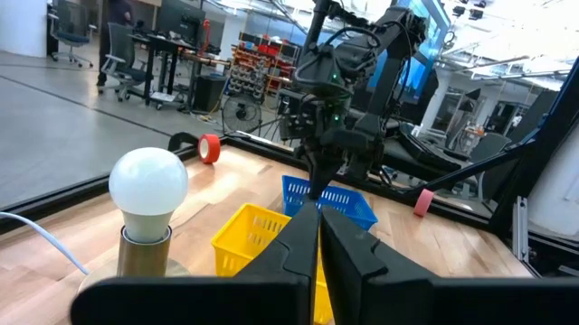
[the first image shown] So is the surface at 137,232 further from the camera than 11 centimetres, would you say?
yes
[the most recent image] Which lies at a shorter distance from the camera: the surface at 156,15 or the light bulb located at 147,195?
light bulb located at 147,195
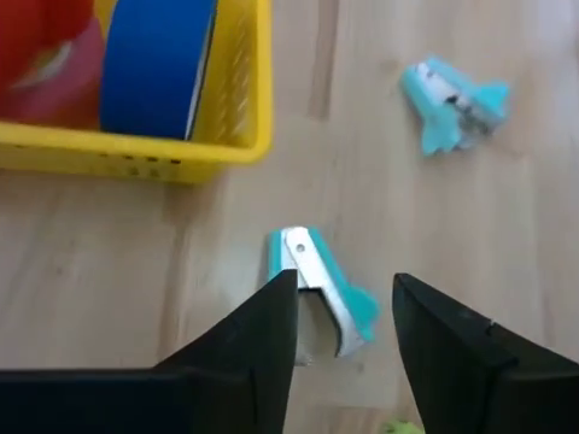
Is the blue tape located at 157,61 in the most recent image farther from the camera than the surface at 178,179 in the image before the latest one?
no
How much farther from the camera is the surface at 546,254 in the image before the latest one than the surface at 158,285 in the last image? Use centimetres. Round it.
49
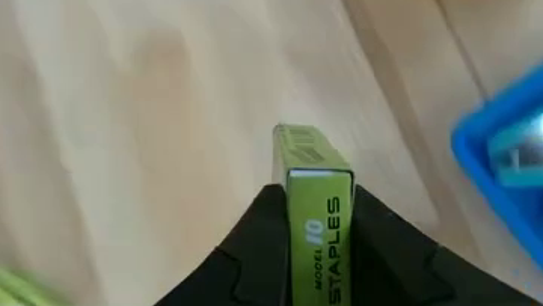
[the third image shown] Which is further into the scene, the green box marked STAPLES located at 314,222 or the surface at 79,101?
surface at 79,101
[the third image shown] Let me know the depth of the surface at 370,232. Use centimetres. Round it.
8
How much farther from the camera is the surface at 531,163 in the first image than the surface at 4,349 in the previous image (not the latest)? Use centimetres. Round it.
51
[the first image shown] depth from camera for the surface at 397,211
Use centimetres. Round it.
60
